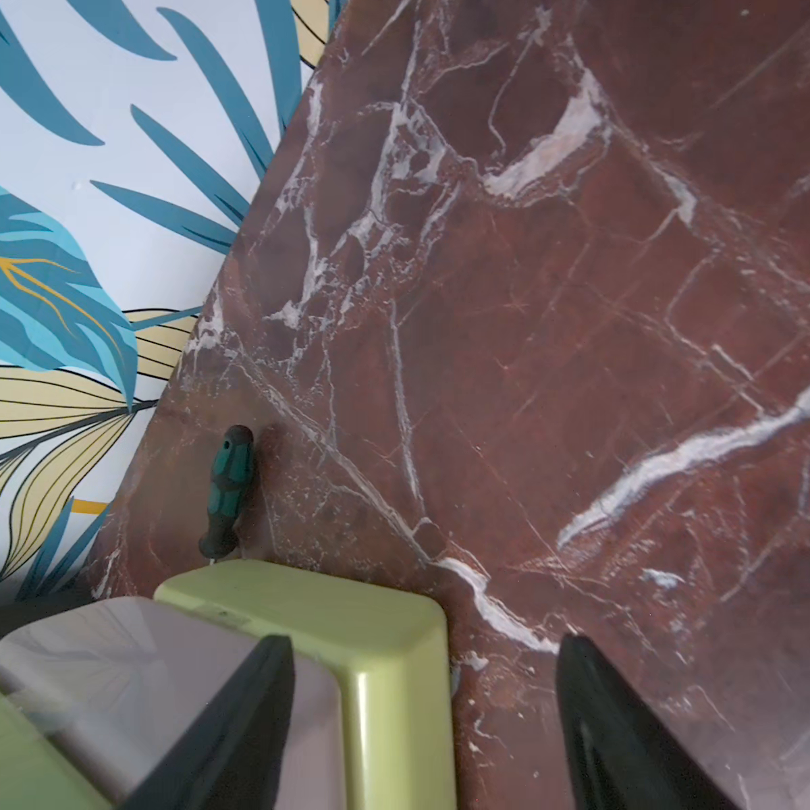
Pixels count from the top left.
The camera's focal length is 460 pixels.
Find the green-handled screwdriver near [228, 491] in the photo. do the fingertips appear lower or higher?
lower
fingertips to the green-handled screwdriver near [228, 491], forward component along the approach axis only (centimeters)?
21.0
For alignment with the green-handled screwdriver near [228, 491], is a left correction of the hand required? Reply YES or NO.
YES
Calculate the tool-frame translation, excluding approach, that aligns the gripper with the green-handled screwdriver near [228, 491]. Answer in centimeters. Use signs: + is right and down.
[-14.6, 12.0]
